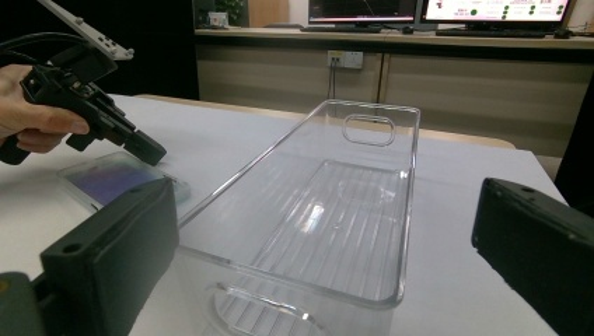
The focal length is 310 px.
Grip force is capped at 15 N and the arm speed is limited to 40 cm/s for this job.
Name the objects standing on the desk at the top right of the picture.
Computer monitors

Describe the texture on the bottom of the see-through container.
It has a row of parallel raised ridges.

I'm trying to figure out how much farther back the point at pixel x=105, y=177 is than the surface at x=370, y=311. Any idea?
roughly 22.6 centimeters

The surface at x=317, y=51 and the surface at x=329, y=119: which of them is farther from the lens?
the surface at x=317, y=51

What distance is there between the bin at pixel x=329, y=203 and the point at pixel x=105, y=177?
roughly 24.3 centimeters

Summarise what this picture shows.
A clear plastic bin sits on a white table between two dark gripper jaws, while a hand at the left holds a black device over a flat item, with monitors on a desk behind.

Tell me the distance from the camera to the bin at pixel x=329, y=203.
roughly 28.5 centimeters

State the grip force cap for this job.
15 N

